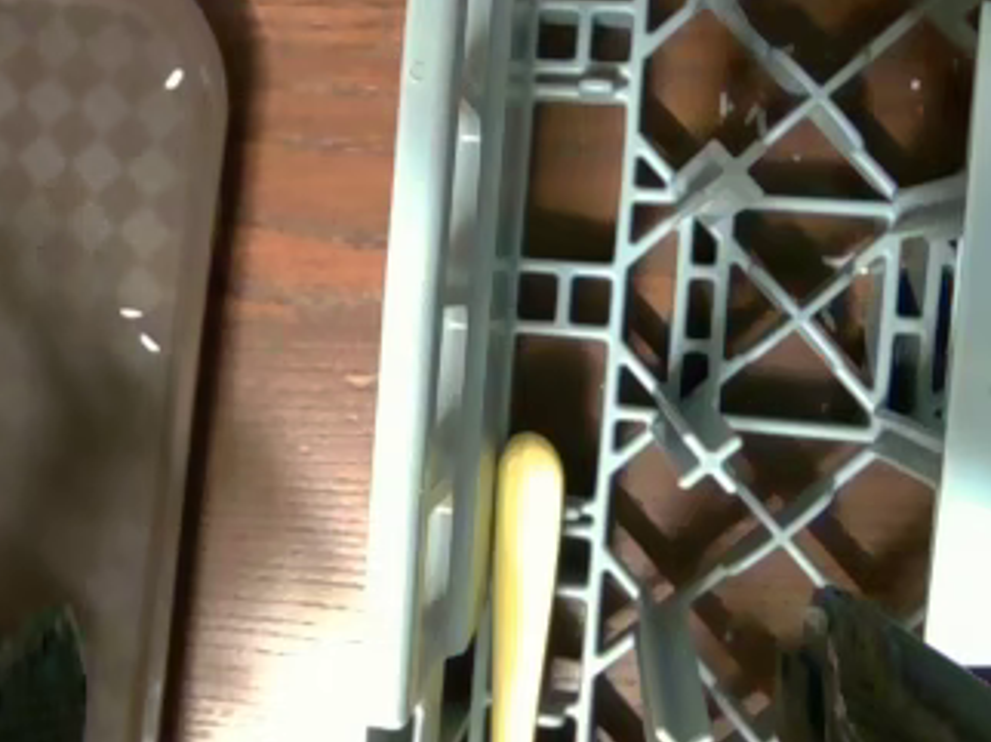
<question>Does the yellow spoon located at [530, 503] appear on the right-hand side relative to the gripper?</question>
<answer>Yes.</answer>
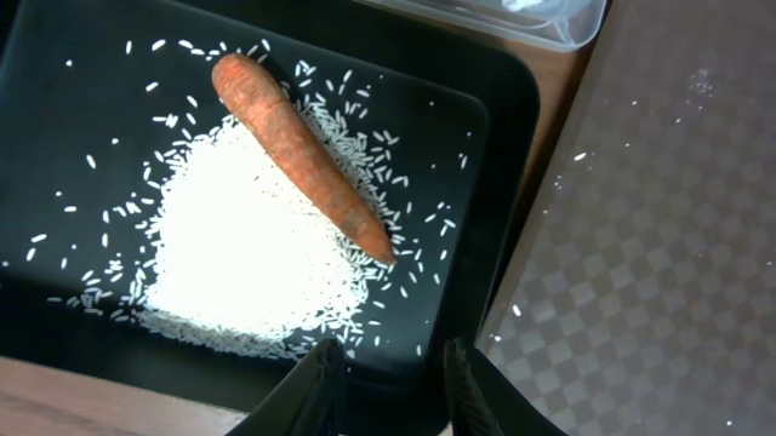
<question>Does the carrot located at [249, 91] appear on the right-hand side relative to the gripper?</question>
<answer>No.</answer>
